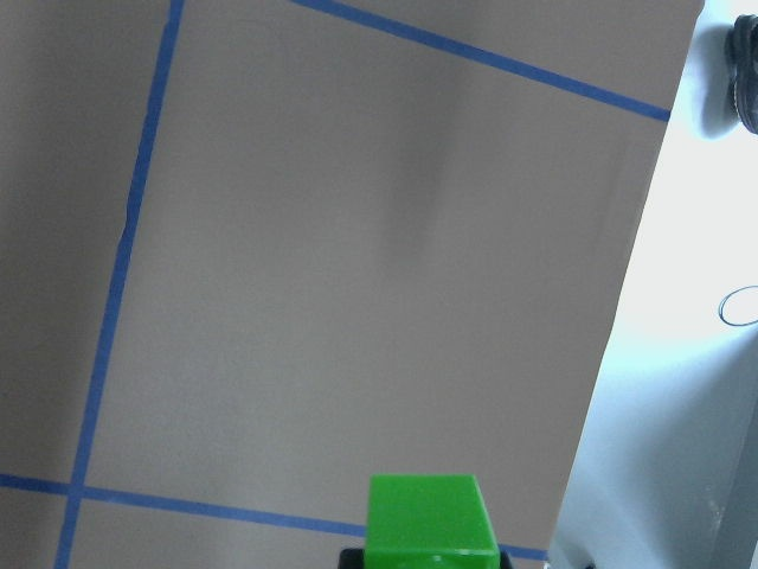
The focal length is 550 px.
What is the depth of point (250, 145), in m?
0.408
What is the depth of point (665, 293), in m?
1.370
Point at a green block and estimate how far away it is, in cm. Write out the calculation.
Location: (428, 520)
Endpoints: (367, 521), (489, 521)
Span in pixels = 489 - 367 = 122 px
Real span: about 3.1 cm
Distance = focal length * real span / span in pixels = 550 * 3.1 / 122 = 14.0 cm
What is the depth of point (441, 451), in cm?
46.2
